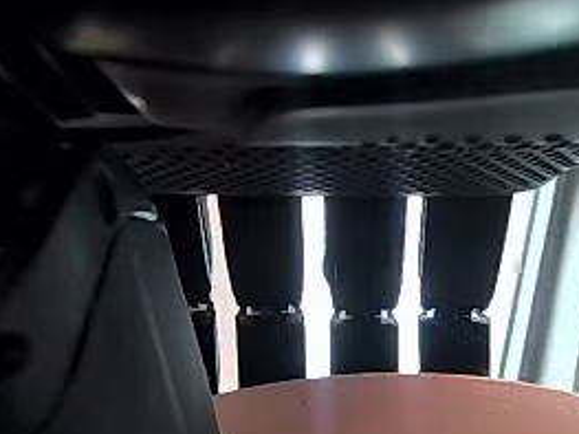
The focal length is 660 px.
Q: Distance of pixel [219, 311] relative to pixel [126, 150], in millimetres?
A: 61 millimetres
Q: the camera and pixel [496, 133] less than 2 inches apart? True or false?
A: False
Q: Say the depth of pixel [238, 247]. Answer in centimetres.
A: 11.6 centimetres
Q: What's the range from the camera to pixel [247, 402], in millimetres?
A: 109 millimetres
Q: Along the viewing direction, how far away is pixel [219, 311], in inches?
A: 4.8 inches
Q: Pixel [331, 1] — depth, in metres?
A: 0.052 metres
